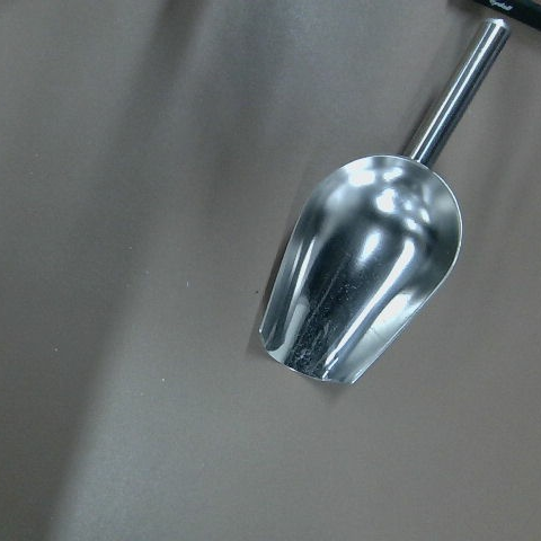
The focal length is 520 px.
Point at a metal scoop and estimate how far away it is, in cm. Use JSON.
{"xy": [373, 247], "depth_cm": 32.2}
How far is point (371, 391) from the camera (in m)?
0.35
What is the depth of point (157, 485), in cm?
33.7
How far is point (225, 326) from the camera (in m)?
0.34
